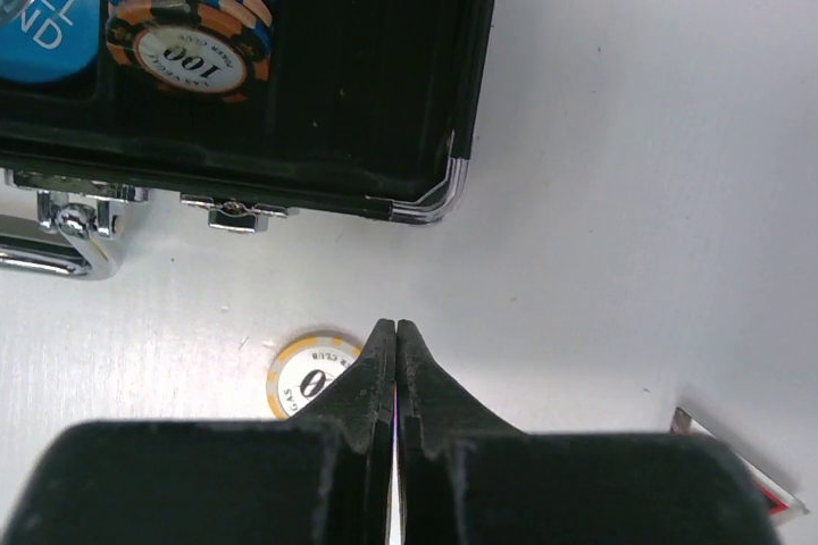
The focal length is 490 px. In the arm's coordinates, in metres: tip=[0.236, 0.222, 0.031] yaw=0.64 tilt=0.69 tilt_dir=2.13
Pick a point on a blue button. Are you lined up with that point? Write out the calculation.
Blue button: at (34, 50)
Where the gripper would land if it went straight down: (392, 305)
Gap right in the picture ≈ -0.103 m
Gap up in the picture ≈ 0.081 m
Picture right, in the arm's axes = (cos(yaw), sin(yaw)) = (cos(0.64), sin(0.64)) = (0.802, 0.597)
Picture up, in the arm's axes = (-sin(yaw), cos(yaw)) = (-0.597, 0.802)
Move = gap right × picture right + gap up × picture up = -0.103 × (0.802, 0.597) + 0.081 × (-0.597, 0.802) = (-0.131, 0.003) m
Goal = tip + move = (0.236, 0.222) + (-0.131, 0.003) = (0.105, 0.225) m
Distance to move = √((-0.131)² + 0.003²) = 0.131 m
Lined up (within 0.02 m)? 0.131 ≥ 0.02, so no
